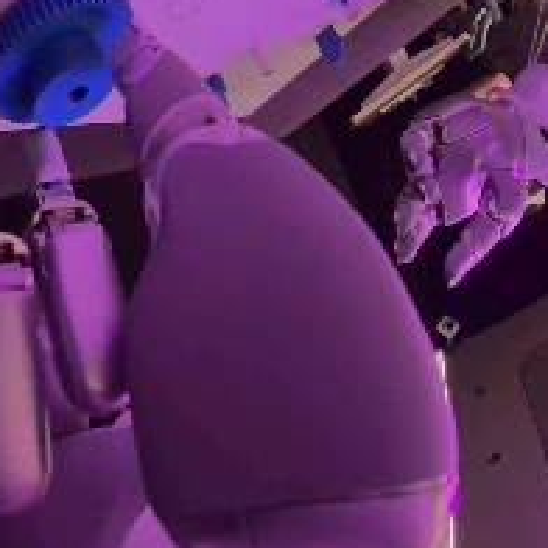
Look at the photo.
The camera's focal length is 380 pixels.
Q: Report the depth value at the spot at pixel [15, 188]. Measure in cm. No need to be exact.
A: 20 cm
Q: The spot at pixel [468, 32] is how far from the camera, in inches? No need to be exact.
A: 52 in
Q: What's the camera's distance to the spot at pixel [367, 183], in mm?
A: 2790 mm
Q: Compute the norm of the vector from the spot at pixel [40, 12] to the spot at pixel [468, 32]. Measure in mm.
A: 1660 mm
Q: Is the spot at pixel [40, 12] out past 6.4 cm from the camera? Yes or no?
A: yes
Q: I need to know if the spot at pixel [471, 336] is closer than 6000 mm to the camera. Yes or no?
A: yes
